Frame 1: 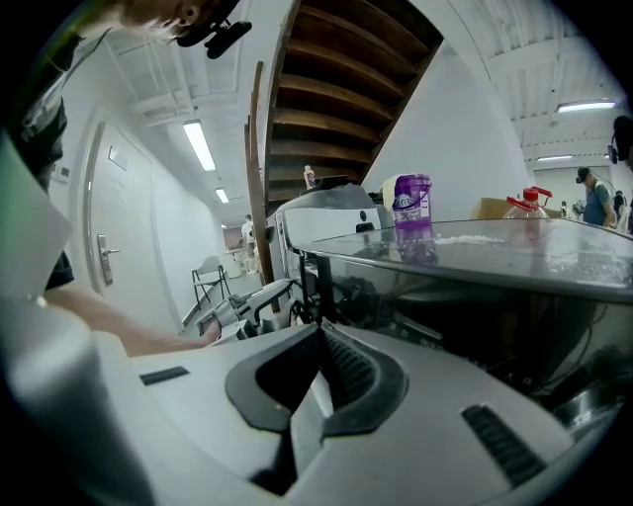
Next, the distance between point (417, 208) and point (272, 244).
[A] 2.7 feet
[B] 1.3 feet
[A]
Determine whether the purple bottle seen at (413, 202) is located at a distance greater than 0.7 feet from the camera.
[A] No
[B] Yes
[B]
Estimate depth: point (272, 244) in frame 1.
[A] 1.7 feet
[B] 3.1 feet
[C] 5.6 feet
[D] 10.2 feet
[B]
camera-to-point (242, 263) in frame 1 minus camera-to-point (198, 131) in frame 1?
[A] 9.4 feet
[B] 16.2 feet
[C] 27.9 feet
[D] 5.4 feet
[A]
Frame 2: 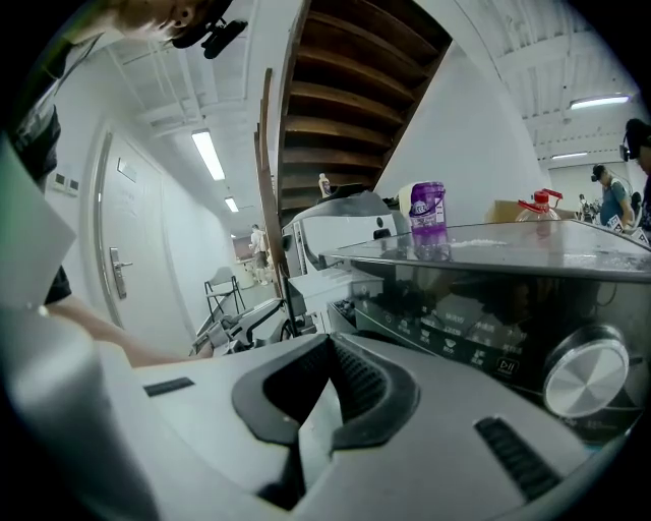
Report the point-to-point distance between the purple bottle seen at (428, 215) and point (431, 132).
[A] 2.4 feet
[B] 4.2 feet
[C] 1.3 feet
[B]
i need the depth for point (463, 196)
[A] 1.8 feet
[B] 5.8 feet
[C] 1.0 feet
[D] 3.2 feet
[D]
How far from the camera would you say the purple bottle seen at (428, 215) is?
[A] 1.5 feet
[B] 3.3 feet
[A]
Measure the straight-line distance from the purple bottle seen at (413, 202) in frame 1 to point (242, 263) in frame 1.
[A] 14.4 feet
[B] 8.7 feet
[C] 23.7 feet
[A]
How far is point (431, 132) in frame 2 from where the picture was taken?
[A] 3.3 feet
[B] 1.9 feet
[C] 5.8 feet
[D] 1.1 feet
[A]
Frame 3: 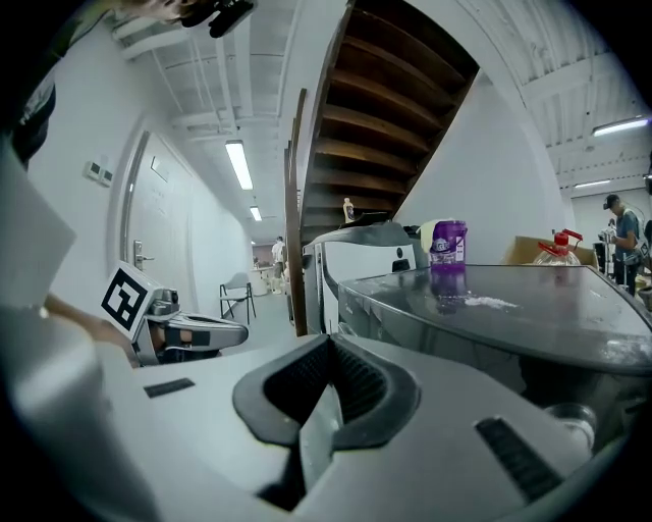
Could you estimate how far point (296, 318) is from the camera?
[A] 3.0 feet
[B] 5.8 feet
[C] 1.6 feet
[B]
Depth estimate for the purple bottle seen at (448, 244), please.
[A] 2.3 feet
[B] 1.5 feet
[B]
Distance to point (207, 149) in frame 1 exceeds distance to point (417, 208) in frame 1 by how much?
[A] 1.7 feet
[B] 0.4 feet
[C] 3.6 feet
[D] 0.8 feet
[C]
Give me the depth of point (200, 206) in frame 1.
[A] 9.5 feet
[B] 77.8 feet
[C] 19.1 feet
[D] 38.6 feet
[A]
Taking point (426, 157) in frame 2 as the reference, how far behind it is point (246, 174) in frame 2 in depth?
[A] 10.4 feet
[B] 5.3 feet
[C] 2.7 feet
[B]
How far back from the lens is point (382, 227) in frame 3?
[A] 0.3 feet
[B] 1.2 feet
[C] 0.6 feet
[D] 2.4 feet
[D]
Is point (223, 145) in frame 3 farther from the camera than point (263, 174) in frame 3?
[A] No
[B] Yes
[A]
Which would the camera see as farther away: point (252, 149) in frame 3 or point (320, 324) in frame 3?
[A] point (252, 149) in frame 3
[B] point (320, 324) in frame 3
[A]
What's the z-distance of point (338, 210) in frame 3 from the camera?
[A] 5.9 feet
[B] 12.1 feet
[A]
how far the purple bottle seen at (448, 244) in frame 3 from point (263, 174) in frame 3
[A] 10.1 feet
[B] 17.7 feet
[A]
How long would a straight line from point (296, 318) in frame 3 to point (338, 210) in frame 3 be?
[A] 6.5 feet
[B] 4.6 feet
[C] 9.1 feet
[B]
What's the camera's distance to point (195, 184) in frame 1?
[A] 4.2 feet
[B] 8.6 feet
[B]
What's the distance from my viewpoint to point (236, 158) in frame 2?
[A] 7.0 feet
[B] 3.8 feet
[A]
